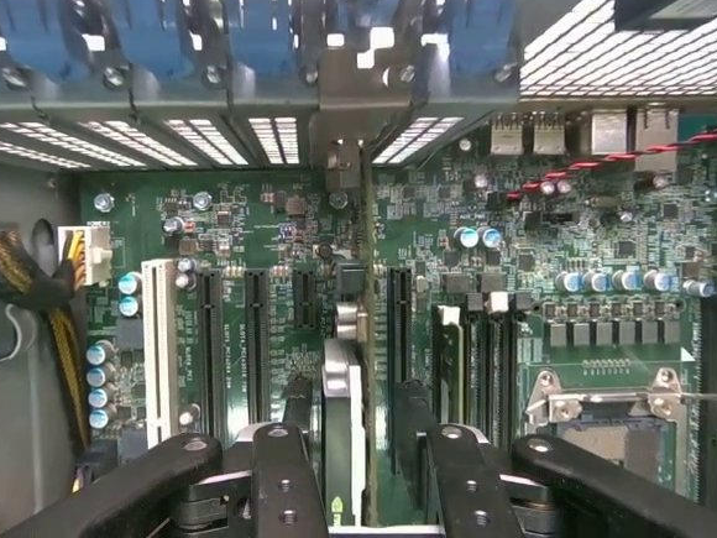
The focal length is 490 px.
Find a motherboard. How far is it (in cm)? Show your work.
Location: (538, 306)
Edges: (89, 340), (698, 315)
Apparent size = sqrt((698 - 89)^2 + (340 - 315)^2) = 610 px
Physical size: about 27.4 cm
Distance from the camera = focal length * physical size / apparent size = 490 * 27.4 / 610 = 22.0 cm
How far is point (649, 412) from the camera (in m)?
0.220
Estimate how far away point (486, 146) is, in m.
0.209
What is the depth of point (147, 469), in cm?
8.9
